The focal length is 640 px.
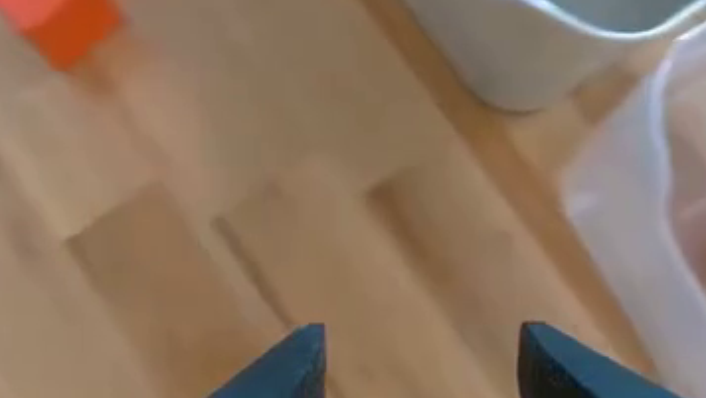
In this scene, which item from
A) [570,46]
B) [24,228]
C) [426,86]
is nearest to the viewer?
[570,46]

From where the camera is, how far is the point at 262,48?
0.233m

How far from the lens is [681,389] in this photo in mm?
218

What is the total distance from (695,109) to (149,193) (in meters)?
0.201

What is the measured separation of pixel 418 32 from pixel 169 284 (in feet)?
0.412

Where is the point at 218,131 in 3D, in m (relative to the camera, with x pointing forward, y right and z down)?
(0.225, -0.046, -0.023)

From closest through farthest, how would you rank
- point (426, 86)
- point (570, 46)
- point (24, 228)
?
point (570, 46) < point (24, 228) < point (426, 86)

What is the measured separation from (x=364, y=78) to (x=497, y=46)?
0.056 meters

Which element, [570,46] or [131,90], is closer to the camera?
[570,46]

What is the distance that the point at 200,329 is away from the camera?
0.210 meters

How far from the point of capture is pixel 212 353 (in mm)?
209

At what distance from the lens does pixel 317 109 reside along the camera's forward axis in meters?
0.229

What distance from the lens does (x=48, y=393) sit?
20.2cm

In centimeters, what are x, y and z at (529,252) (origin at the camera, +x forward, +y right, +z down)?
(22.4, 6.2, 1.9)

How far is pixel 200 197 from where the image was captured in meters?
0.219

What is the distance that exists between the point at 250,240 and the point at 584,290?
0.117 meters

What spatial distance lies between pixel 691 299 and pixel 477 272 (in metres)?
0.077

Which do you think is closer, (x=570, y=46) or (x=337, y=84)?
(x=570, y=46)

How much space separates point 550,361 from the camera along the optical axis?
87 millimetres

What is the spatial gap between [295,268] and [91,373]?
0.241 ft

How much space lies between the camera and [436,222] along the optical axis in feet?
0.734

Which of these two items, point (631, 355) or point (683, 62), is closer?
point (631, 355)

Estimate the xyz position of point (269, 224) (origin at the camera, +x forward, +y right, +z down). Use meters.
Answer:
(0.219, -0.028, 0.009)
